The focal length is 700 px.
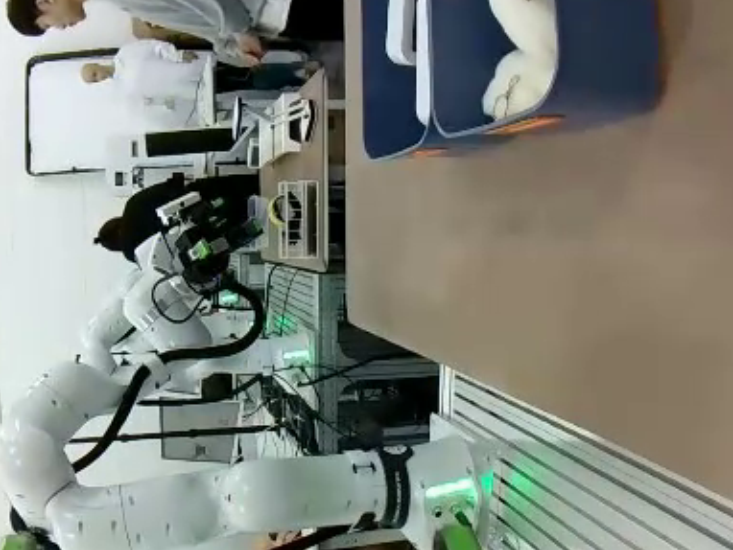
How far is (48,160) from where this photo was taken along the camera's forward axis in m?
4.701

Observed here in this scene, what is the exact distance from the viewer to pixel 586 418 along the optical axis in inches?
21.12

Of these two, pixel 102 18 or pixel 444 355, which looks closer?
pixel 444 355

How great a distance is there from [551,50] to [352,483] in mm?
708

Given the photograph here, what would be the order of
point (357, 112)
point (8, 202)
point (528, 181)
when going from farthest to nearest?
point (8, 202), point (357, 112), point (528, 181)

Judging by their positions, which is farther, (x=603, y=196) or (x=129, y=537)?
(x=129, y=537)

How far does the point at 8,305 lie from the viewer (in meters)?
4.456

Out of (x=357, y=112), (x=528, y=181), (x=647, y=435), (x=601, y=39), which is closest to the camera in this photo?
(x=601, y=39)

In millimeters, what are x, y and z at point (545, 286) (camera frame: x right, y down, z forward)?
(159, 8, 601)

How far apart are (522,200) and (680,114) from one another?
0.223 m

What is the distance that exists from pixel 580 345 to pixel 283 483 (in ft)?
1.784

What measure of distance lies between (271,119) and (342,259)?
0.745 meters

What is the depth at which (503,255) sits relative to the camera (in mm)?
676

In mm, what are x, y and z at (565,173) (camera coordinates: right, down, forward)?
(167, -87, 567)

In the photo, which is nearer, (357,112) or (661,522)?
(661,522)

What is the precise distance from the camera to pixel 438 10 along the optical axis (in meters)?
0.580

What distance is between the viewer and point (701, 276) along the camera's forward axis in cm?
41.6

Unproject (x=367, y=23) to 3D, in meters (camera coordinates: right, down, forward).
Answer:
(0.006, -0.292, 0.773)

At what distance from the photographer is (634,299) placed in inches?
19.07

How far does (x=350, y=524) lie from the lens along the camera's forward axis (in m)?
1.022

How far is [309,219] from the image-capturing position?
2139 millimetres

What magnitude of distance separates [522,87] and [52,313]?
186.07 inches

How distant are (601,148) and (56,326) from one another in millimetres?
4750
